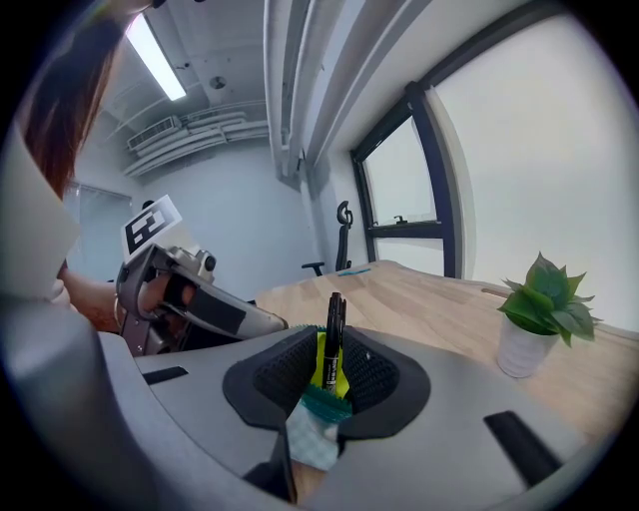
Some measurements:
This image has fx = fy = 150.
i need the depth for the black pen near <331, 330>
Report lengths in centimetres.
In this image, the depth of the black pen near <331, 330> is roughly 10.9 cm.
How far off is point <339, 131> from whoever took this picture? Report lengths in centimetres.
Judging by eye, point <339, 131> is 103.6 cm from the camera.
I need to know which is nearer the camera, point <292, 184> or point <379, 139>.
Of point <292, 184> and point <379, 139>, the lower depth value goes to point <379, 139>.
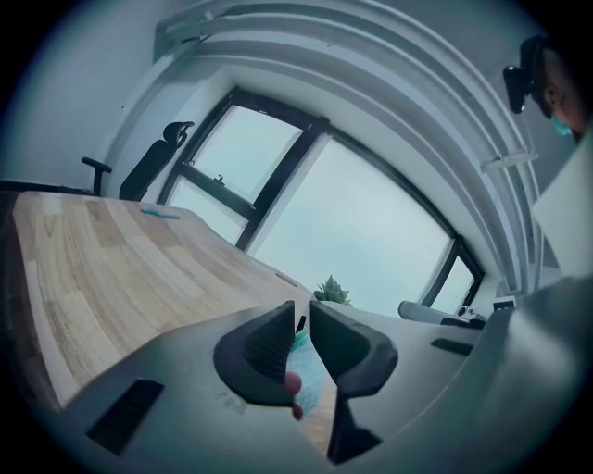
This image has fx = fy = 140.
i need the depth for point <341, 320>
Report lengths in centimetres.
In this image, the depth of point <341, 320> is roughly 7.1 cm.
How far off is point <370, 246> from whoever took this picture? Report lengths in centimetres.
Judging by eye, point <370, 246> is 101.6 cm from the camera.
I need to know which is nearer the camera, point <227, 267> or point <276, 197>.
Of point <227, 267> and point <276, 197>, the lower depth value goes to point <227, 267>.
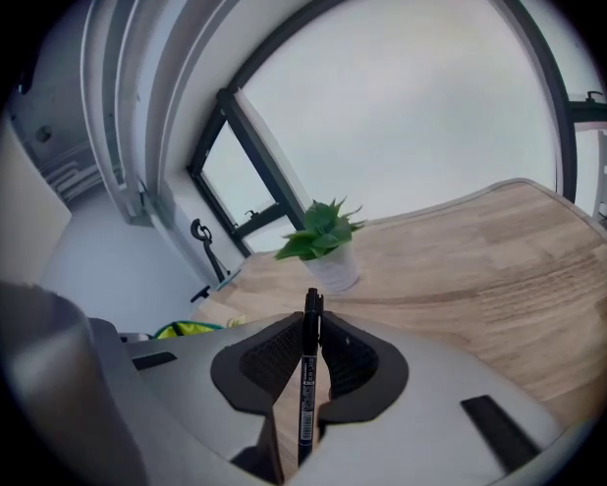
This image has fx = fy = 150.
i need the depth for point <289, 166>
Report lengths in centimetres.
In this image, the depth of point <289, 166> is roughly 86.9 cm.
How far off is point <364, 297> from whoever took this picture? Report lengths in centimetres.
Judging by eye, point <364, 297> is 24.0 cm from the camera.
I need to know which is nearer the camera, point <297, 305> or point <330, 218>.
Of point <297, 305> and point <330, 218>, the lower depth value goes to point <330, 218>.
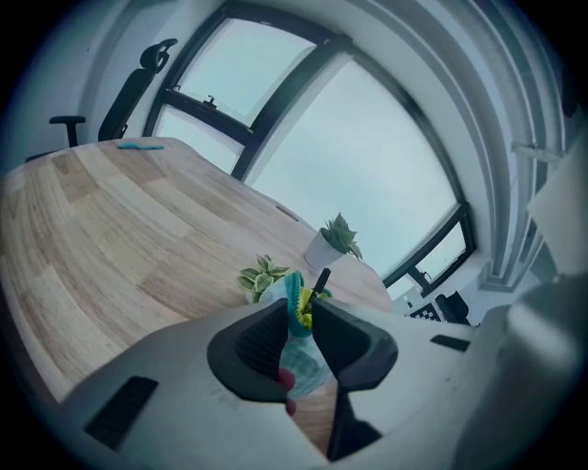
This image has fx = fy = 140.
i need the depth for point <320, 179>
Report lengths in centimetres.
In this image, the depth of point <320, 179> is roughly 88.6 cm.
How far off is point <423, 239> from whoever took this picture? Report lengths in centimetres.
Judging by eye, point <423, 239> is 107.9 cm from the camera.
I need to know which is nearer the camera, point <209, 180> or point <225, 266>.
Of point <209, 180> and point <225, 266>, the lower depth value goes to point <225, 266>.
